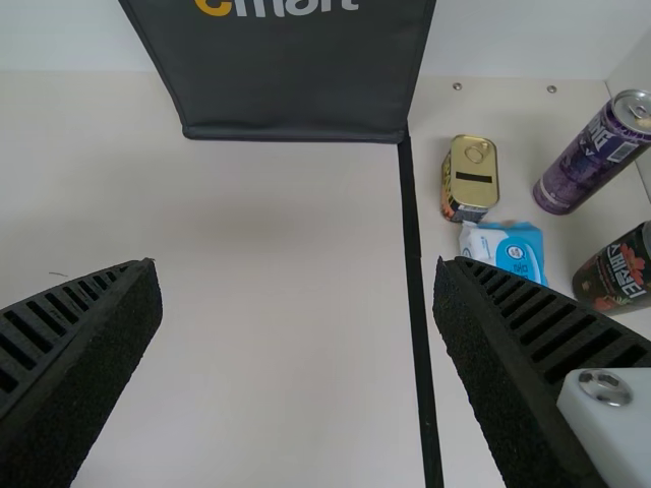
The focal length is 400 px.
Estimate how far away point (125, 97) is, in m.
0.571
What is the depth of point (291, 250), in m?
0.476
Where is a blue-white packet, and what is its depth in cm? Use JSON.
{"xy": [512, 248], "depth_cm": 42.3}
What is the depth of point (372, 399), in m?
0.408
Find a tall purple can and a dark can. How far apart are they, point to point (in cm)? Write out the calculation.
Tall purple can: at (615, 136), depth ≈ 38.1 cm
Dark can: at (613, 282), depth ≈ 39.5 cm
Offset in the image plane ≈ 14.2 cm
Depth offset = 39.5 − 38.1 = 1.4 cm
Straight-line distance = √(offset in the image plane² + depth offset²) = √(14.2² + 1.4²) = 14.3 cm
